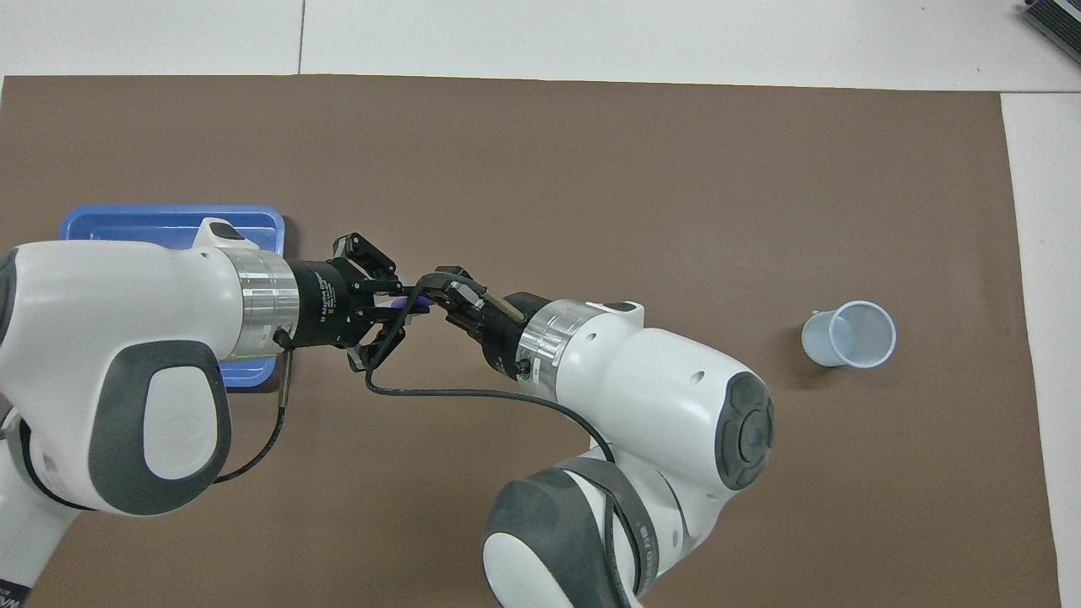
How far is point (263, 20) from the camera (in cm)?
94.2
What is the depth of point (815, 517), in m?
0.84
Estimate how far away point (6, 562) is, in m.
0.39
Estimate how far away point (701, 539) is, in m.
0.41
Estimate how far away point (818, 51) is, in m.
0.94
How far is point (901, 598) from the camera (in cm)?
82.4
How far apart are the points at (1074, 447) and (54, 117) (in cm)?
165.1
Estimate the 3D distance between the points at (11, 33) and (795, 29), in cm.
128.2
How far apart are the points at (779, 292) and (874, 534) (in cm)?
37.7
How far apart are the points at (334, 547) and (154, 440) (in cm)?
54.2
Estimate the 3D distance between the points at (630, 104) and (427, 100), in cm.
32.6
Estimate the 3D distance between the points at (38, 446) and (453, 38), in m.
0.80
